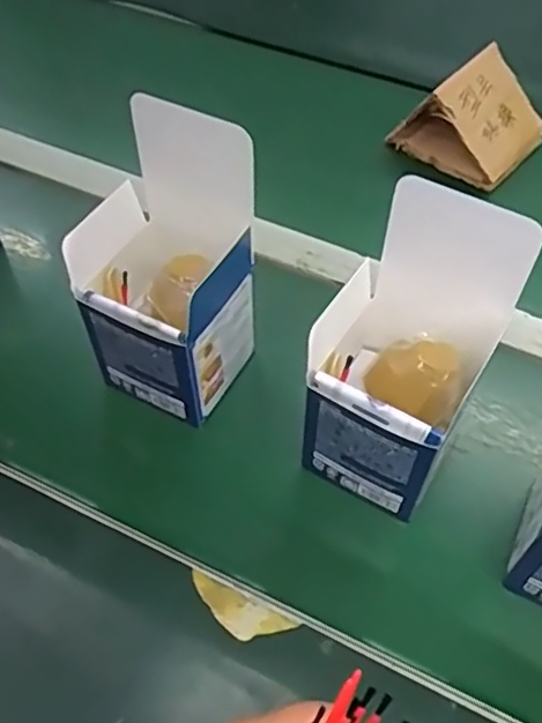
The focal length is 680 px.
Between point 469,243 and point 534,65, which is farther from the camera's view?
point 534,65

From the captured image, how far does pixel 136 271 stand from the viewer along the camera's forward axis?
1.499ft

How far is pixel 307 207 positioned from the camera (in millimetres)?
1013

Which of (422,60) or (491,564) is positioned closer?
(491,564)

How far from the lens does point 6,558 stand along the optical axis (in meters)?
0.414

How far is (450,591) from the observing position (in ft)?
1.405

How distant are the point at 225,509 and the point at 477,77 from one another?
17.54 inches

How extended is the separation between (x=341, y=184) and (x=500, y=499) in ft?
2.125

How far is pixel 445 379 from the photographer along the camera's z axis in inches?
15.14

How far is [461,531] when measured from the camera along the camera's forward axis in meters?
0.438

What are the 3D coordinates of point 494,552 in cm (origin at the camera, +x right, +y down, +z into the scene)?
(14.5, 12.4, 42.9)

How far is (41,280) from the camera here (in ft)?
1.875

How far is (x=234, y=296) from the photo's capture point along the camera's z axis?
435 millimetres

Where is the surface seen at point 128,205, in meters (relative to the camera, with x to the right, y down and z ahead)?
(-0.090, -0.099, 0.439)

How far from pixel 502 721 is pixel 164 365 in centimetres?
28.1

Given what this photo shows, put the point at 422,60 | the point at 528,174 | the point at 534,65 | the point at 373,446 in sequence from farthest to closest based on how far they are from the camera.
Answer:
the point at 422,60 > the point at 534,65 > the point at 528,174 > the point at 373,446

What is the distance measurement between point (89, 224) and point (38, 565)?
0.688 feet

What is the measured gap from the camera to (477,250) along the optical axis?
1.149 feet

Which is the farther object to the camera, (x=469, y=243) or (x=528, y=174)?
(x=528, y=174)

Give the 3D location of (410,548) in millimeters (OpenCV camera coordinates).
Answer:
(93, 124, 441)

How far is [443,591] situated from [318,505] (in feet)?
0.323

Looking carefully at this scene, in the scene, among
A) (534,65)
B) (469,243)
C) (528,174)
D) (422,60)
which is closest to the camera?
(469,243)

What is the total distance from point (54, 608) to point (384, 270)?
0.932 ft
